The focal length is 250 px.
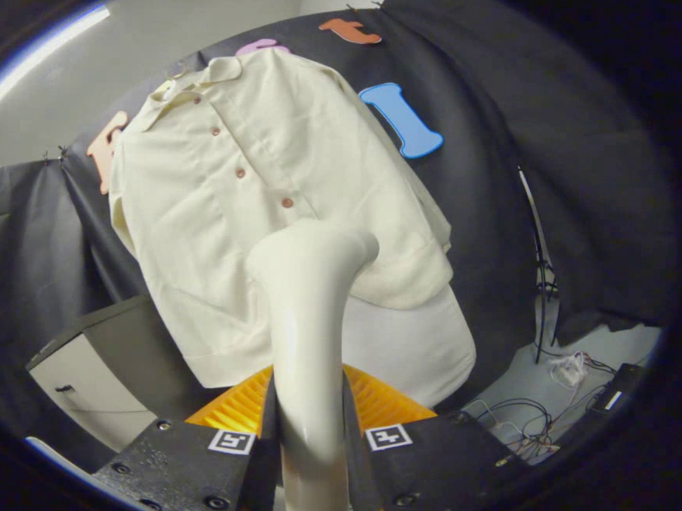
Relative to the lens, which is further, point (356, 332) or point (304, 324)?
point (356, 332)

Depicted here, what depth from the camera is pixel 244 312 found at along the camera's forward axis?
0.992ft

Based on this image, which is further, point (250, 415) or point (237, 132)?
point (237, 132)

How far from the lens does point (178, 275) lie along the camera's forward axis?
29.6cm

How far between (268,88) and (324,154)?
0.177m

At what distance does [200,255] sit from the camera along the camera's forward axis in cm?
30.1

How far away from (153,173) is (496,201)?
85.8 centimetres

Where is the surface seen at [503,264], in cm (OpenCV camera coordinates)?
(52.7, 3.0, 70.1)

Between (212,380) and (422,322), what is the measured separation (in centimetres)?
30.3

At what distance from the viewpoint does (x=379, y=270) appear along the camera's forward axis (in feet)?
0.973

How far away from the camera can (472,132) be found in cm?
63.1

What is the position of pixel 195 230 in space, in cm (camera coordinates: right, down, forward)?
(-19.6, -4.0, 30.2)

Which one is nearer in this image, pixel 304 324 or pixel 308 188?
pixel 304 324

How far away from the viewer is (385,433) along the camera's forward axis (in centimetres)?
6.2

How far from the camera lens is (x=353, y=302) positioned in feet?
0.982

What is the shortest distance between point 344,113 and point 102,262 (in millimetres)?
903

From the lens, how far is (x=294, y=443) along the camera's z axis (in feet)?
0.271
